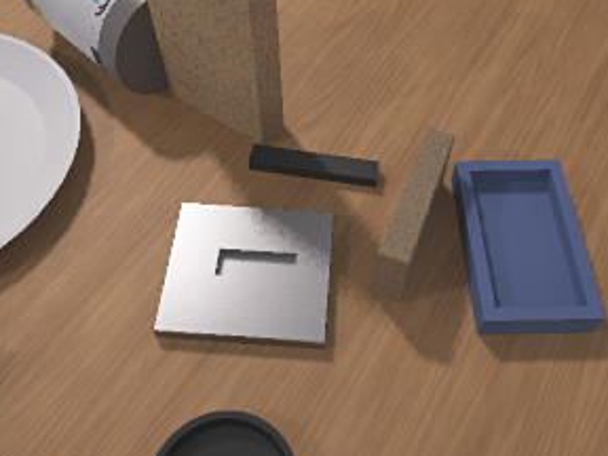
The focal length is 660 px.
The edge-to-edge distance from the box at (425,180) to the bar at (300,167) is 18 mm.
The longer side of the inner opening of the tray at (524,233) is 78 mm.
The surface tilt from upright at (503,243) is 90°.
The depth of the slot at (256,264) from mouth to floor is 5 mm.
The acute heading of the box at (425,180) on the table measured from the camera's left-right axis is 68°.
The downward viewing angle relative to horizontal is 59°.
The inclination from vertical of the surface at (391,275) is 0°.
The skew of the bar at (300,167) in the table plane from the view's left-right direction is 11°.
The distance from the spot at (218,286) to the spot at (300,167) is 82 mm.
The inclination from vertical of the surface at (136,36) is 0°.
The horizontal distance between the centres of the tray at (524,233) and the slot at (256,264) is 134 mm.
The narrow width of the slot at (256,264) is 15 mm.
